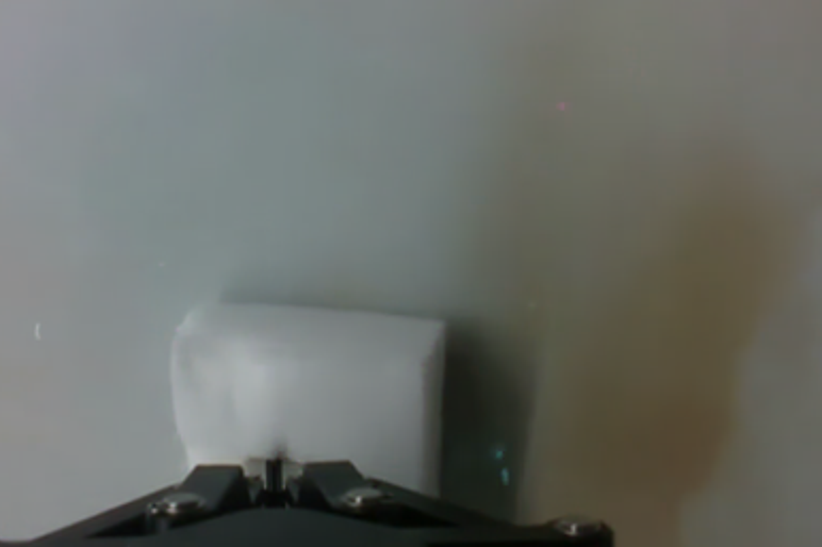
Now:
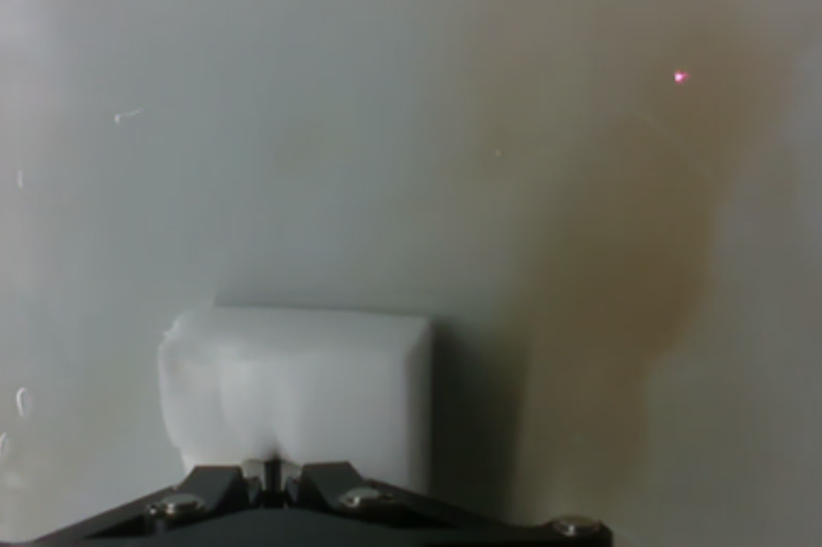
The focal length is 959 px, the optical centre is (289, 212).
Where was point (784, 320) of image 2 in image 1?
[800, 467]
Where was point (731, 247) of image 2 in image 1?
[750, 401]
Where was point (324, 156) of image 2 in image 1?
[357, 314]
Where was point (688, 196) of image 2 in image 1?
[710, 354]
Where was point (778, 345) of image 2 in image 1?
[795, 491]
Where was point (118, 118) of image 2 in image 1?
[144, 275]
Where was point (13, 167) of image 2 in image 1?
[31, 323]
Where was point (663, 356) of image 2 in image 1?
[690, 503]
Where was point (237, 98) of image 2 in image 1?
[268, 257]
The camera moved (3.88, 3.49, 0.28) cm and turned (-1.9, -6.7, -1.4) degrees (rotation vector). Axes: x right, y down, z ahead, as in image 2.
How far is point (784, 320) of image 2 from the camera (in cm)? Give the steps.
Same point in image 1: (800, 467)
Lens distortion: small
With the camera's turn undone = (800, 467) rotated by (1.9, 6.7, 1.4) degrees = (942, 465)
Parallax in x = 942 − 784 = 158 px
Pixels from centre = 942 − 289 = 653 px
Depth = (focal length × move right − pixels from centre × move ahead) / parallax = (959 × 3.88 − 653 × 0.28) / 158 = (3720.92 − 182.84) / 158 = 3538.08 / 158 = 22.4 cm
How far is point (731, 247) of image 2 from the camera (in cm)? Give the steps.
Same point in image 1: (750, 401)
Lens distortion: small
With the camera's turn undone = (750, 401) rotated by (1.9, 6.7, 1.4) degrees = (889, 393)
Parallax in x = 889 − 731 = 158 px
Pixels from centre = 889 − 289 = 600 px
Depth = (focal length × move right − pixels from centre × move ahead) / parallax = (959 × 3.88 − 600 × 0.28) / 158 = (3720.92 − 168) / 158 = 3552.92 / 158 = 22.5 cm
